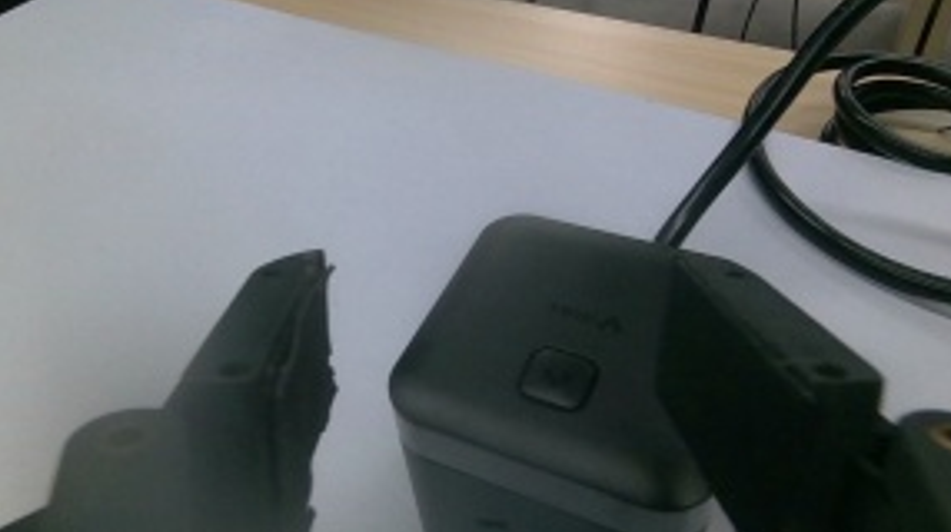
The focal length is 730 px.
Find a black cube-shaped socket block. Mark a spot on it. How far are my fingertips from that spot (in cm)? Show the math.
Where the fingertips would meet: at (488, 304), depth ≈ 11.2 cm
Black cube-shaped socket block: at (550, 397), depth ≈ 12.5 cm
Ahead = object depth - fingertip depth = 12.5 - 11.2 = 1.3 cm
Right of the fingertips ≈ 1.2 cm
Down from the fingertips ≈ 1.7 cm
Distance = √(ahead² + right² + down²) = √(1.3² + 1.2² + 1.7²) = 2.5 cm
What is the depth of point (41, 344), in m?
0.231
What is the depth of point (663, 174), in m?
0.256
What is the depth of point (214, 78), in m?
0.348
